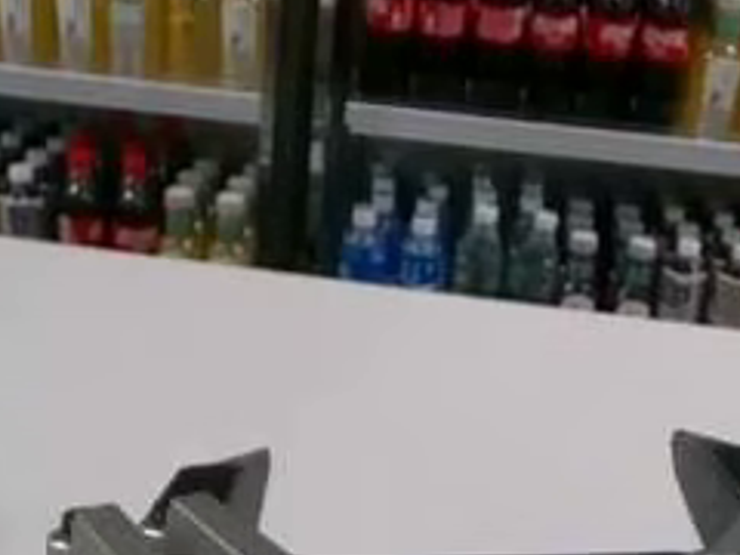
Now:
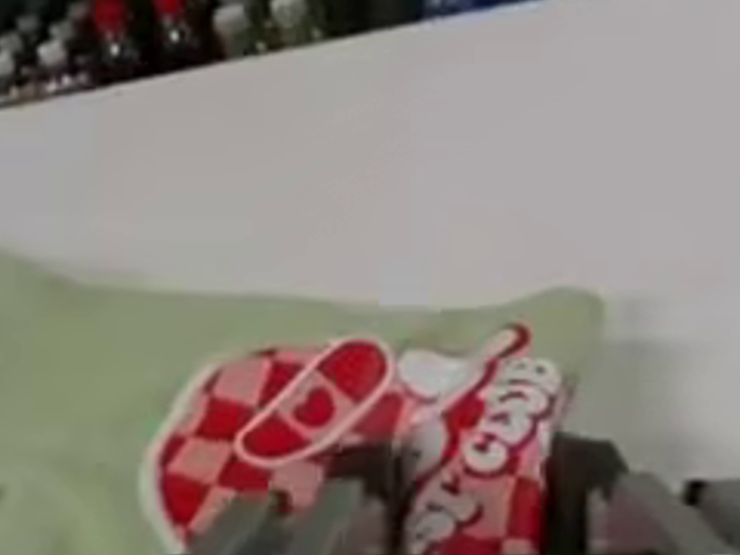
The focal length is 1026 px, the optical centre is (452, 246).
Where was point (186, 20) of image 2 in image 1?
[143, 184]
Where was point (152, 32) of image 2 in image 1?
[112, 185]
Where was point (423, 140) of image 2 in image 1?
[246, 356]
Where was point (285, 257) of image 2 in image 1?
[123, 402]
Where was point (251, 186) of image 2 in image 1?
[121, 349]
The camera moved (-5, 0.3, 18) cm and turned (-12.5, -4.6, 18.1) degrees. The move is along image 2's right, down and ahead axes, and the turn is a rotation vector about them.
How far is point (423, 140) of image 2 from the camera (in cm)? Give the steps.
In image 1: (246, 356)
Lens distortion: small
With the camera's turn undone = (246, 356) rotated by (12.5, 4.6, -18.1) degrees = (339, 180)
Shift in x = 339 - 423 = -84 px
Pixels from centre = 339 - 452 = -113 px
Depth = (focal length · move right - pixels from centre · move ahead) / shift = (1026 · (-5) - (-113) · 18) / (-84) = (-5130 - (-2034)) / (-84) = -3096 / (-84) = 36.9 cm
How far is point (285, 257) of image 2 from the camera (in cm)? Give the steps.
In image 1: (123, 402)
Lens distortion: small
With the camera's turn undone = (123, 402) rotated by (12.5, 4.6, -18.1) degrees = (243, 258)
Shift in x = 243 - 285 = -42 px
Pixels from centre = 243 - 452 = -209 px
Depth = (focal length · move right - pixels from centre · move ahead) / shift = (1026 · (-5) - (-209) · 18) / (-42) = (-5130 - (-3762)) / (-42) = -1368 / (-42) = 32.6 cm
